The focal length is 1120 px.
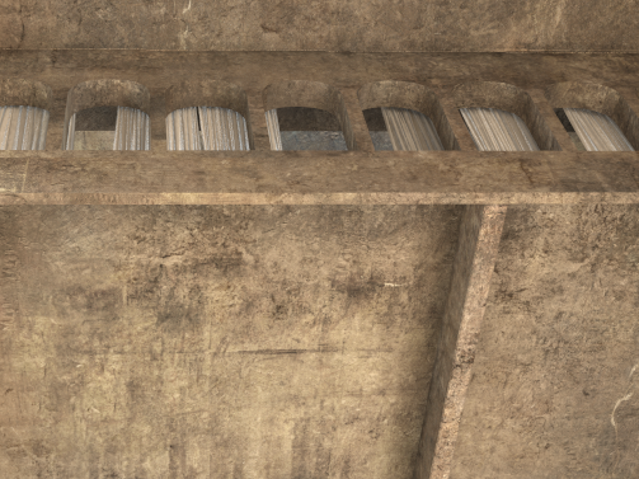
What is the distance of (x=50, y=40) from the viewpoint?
11.0m

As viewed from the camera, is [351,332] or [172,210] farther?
[351,332]

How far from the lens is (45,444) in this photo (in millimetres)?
10763

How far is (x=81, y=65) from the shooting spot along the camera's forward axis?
10718mm

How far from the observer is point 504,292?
1045cm

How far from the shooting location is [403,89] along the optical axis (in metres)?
10.9

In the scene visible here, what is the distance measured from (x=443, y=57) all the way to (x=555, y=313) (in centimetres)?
275

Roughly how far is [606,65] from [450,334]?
128 inches

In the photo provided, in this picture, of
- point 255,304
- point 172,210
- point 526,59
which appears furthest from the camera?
point 526,59

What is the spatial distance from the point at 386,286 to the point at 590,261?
6.04 feet

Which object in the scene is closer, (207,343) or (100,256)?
(100,256)

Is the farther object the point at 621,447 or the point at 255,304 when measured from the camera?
the point at 621,447

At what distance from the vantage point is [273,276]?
1005 cm

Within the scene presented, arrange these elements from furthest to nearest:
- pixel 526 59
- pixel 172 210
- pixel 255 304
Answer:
pixel 526 59 → pixel 255 304 → pixel 172 210

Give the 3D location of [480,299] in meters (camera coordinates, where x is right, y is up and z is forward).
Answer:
(1.38, -0.52, 9.78)

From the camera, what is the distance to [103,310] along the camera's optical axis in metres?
10.0

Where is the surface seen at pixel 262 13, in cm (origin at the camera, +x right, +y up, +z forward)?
(-56, 213, 1109)

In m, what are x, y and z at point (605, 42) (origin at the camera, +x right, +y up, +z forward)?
(2.81, 1.90, 11.72)

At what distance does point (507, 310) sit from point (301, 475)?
274 centimetres

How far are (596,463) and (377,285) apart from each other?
3437 mm

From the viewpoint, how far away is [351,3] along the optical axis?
11.2 meters

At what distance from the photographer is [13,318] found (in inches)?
391

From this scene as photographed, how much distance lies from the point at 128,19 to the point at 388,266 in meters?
3.46
